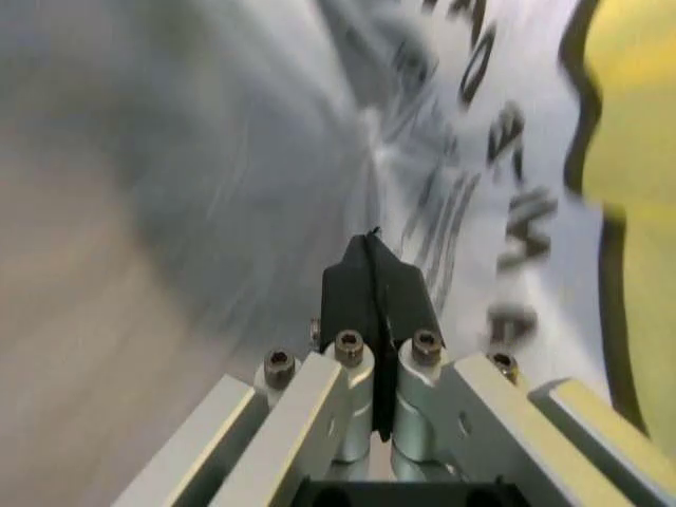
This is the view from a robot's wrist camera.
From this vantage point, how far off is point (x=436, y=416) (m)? 0.084
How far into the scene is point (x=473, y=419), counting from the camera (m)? 0.071
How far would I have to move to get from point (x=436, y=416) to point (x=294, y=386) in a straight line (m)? 0.036
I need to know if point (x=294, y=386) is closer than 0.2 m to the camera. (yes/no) yes
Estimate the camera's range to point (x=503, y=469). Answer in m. 0.064
